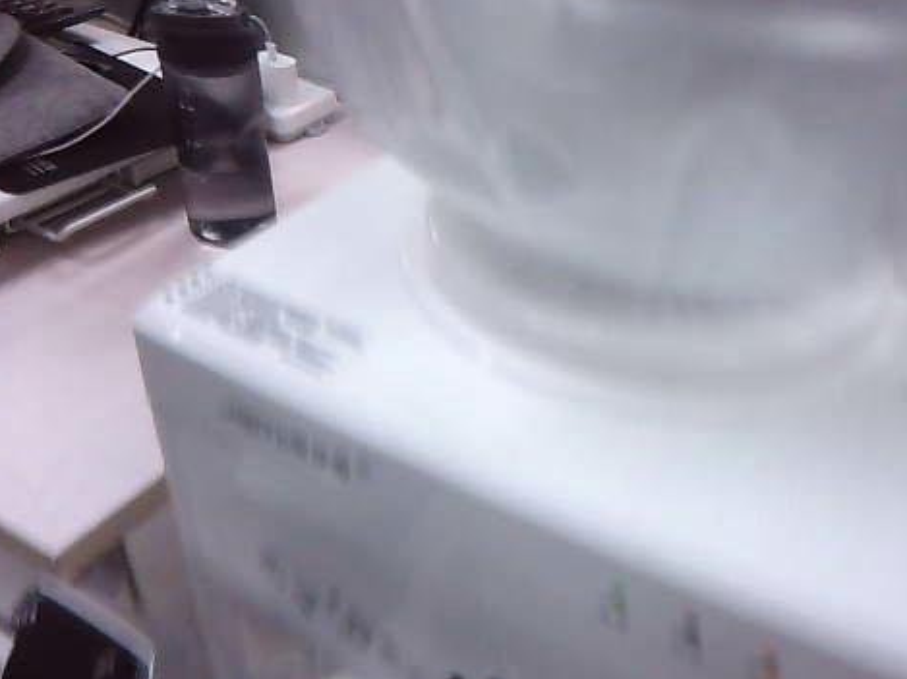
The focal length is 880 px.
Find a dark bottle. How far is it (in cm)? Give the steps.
Position in the image: (204, 31)
Edge pixels: (172, 114), (262, 98)
Size in pixels = √((262 − 172)² + (114 − 98)²) = 91 px
Real size ≈ 6.6 cm
Depth = focal length × real size / size in pixels = 880 × 6.6 / 91 = 63.8 cm
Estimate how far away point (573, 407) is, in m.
0.304
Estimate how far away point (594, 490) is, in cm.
27.6
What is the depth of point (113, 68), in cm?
82.6
